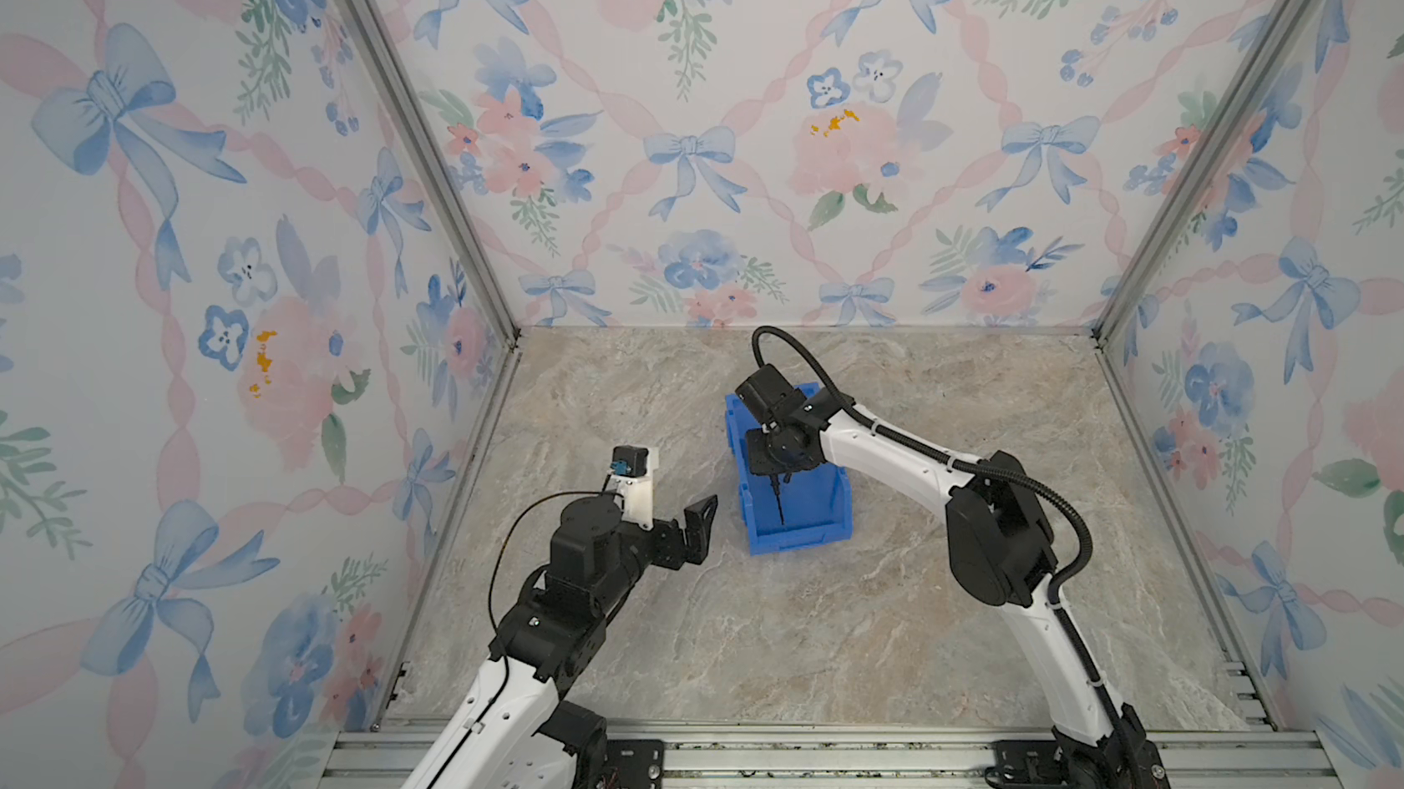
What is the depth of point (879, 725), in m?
0.80
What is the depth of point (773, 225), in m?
1.08
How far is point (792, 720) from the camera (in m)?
0.80
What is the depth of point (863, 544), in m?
0.95
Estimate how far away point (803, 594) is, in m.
0.90
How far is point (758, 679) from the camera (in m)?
0.83
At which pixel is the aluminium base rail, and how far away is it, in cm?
(711, 772), 76.9 cm
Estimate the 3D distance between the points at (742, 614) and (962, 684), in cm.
30.8
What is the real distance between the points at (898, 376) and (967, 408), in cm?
13.6
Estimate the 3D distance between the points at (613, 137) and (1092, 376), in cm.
93.3
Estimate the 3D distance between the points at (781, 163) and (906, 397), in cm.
45.9
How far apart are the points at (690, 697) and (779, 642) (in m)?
0.14
